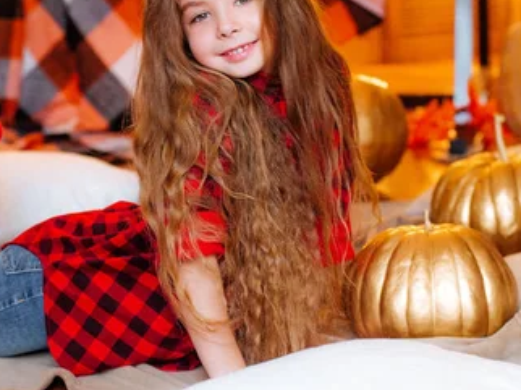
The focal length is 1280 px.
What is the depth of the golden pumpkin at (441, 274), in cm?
179.3
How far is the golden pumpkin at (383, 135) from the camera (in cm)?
286.3
